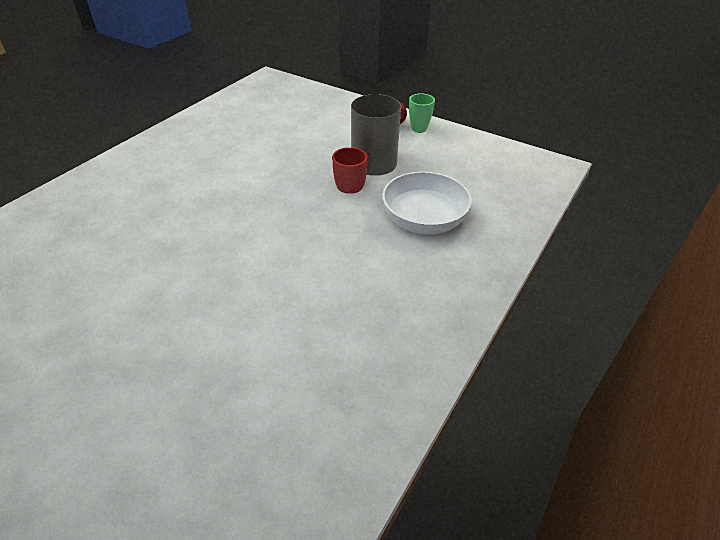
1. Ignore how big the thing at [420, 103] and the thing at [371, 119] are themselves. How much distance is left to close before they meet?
3 inches.
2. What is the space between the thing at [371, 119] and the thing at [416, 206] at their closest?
2 inches.
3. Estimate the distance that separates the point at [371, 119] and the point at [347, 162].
3 inches.
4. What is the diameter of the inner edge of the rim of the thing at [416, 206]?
5 inches.
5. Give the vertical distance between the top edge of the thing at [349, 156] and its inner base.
2 inches.
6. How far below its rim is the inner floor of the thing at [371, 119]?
4 inches.
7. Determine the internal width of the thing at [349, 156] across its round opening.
2 inches.
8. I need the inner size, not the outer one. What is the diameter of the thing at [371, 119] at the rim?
3 inches.
